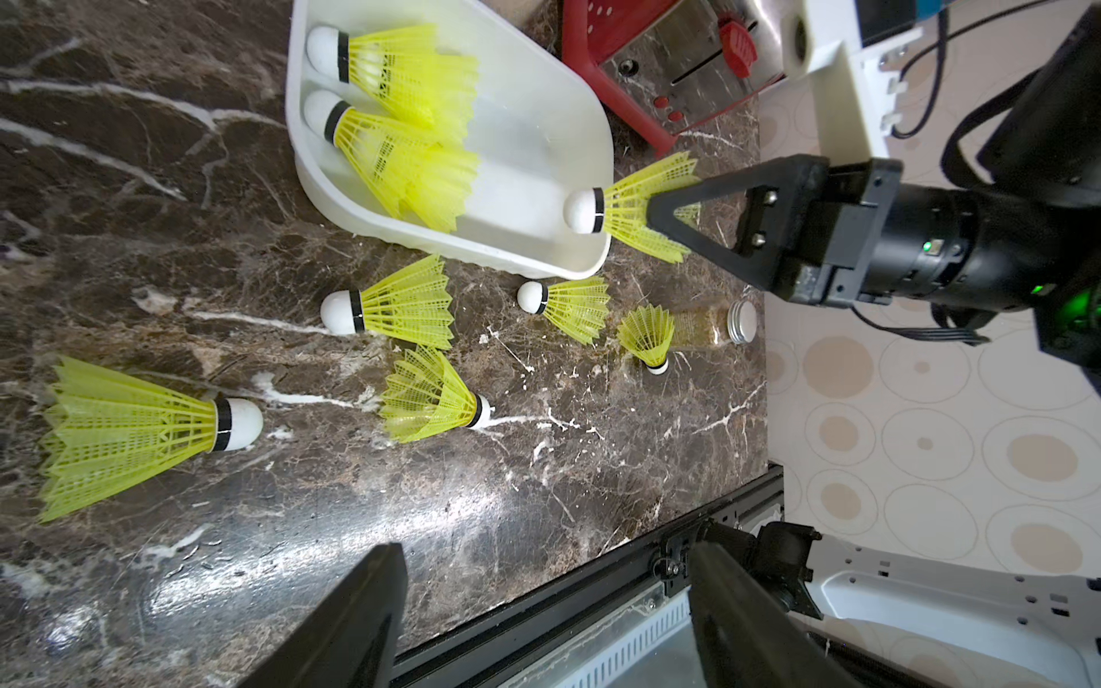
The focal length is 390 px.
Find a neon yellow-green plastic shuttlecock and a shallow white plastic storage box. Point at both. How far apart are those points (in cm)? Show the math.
Neon yellow-green plastic shuttlecock: pixel (648, 323), depth ~ 44.3 cm
Shallow white plastic storage box: pixel (541, 122), depth ~ 37.2 cm
Gap across the image ~ 21.6 cm
Depth gap = 44.3 - 37.2 = 7.1 cm
Straight-line distance = sqrt(gap across the image**2 + depth gap**2) = sqrt(21.6**2 + 7.1**2) = 22.7 cm
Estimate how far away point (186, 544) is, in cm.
21.0
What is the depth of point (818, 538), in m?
0.440
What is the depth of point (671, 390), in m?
0.519
